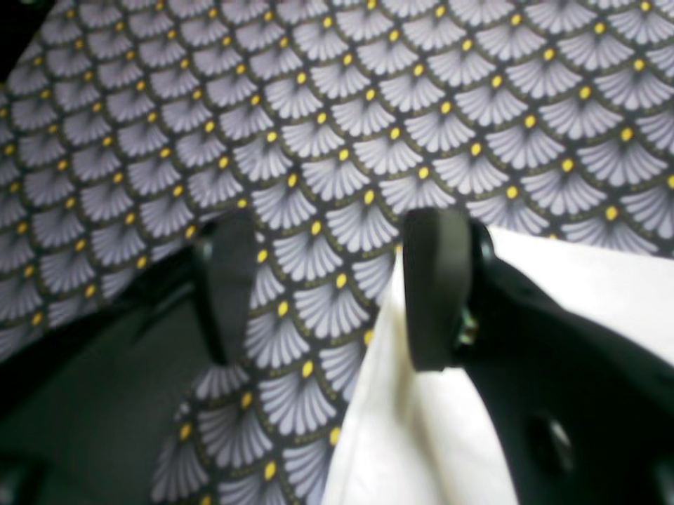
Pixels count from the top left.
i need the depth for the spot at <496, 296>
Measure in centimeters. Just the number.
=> 7.7
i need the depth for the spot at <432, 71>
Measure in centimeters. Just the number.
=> 20.0
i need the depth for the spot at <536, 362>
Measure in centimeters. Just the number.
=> 6.9
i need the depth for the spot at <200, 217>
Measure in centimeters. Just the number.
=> 18.6
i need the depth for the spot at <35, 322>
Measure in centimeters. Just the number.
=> 17.9
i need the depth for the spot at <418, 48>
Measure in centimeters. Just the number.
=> 20.6
